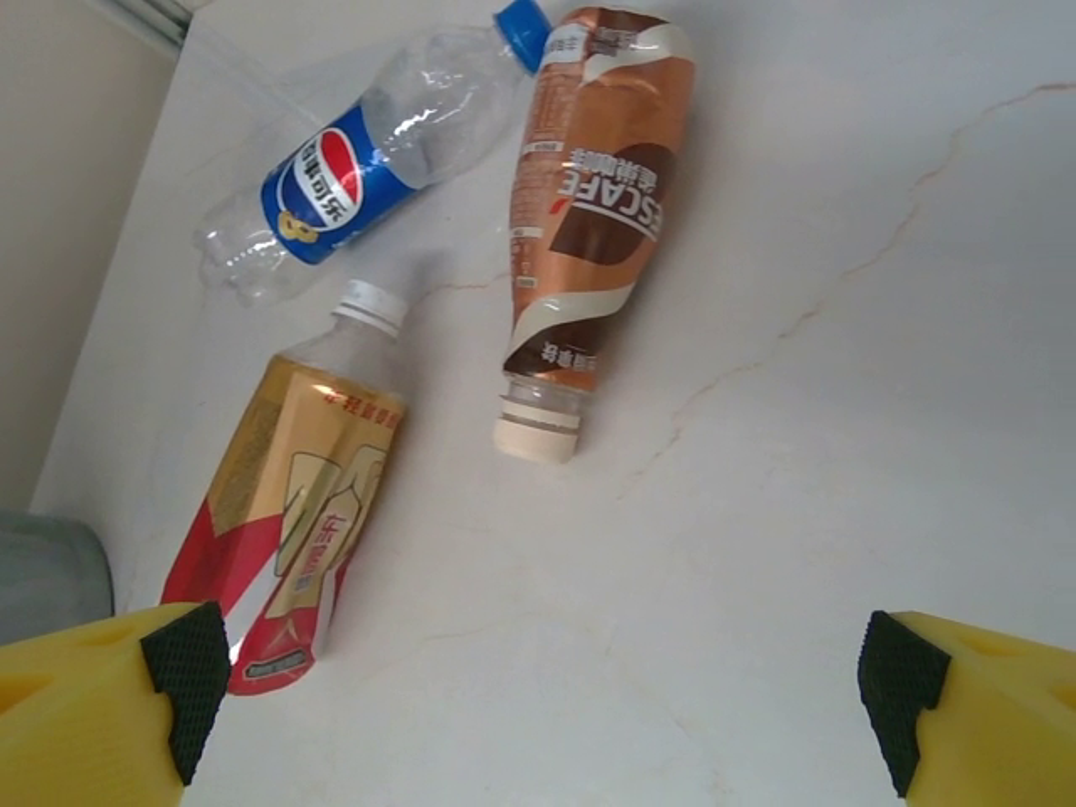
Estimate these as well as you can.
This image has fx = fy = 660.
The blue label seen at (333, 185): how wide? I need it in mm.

50 millimetres

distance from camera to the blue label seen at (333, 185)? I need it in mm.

324 millimetres

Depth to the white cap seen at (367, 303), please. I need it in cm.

29.6 centimetres

